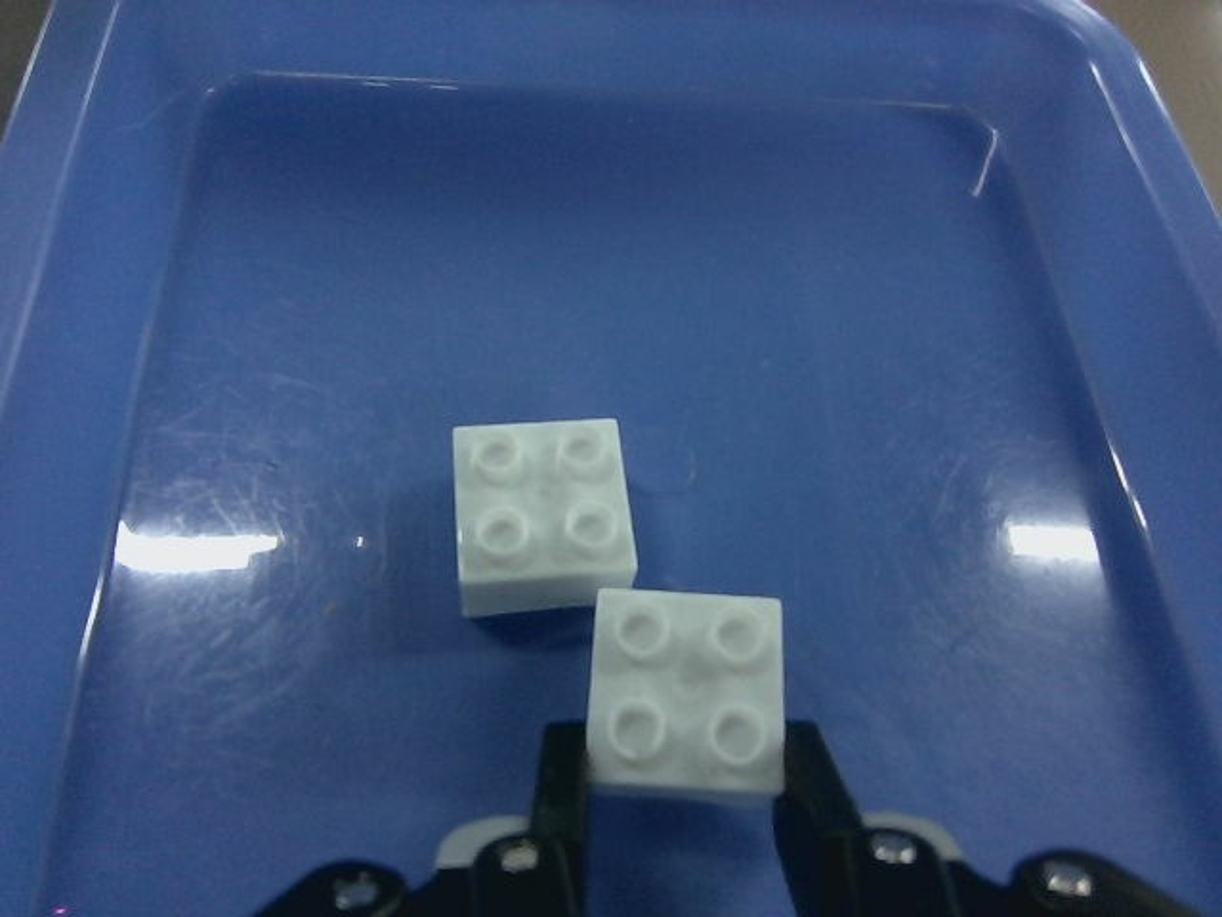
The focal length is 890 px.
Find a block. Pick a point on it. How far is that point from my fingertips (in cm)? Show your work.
Where the fingertips would meet: at (680, 778), depth ≈ 16.0 cm
Block: at (541, 488), depth ≈ 16.5 cm
Forward = object depth - fingertip depth = 16.5 - 16.0 = 0.5 cm
Right of the fingertips ≈ -2.5 cm
Down from the fingertips ≈ -5.2 cm
Distance = √(forward² + right² + down²) = √(0.5² + (-2.5)² + (-5.2)²) = 5.8 cm
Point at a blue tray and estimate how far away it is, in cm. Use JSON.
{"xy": [875, 262], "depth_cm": 22.6}
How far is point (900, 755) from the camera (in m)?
0.168
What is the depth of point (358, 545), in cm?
17.7
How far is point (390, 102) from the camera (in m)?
0.234
